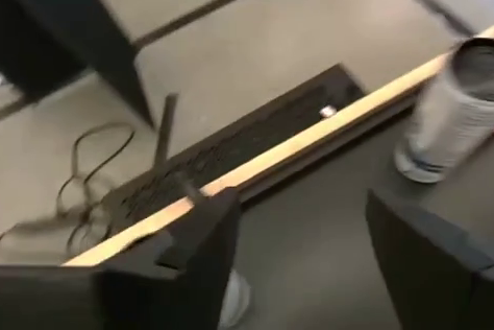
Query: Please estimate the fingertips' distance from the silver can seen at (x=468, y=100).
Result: roughly 18.3 cm
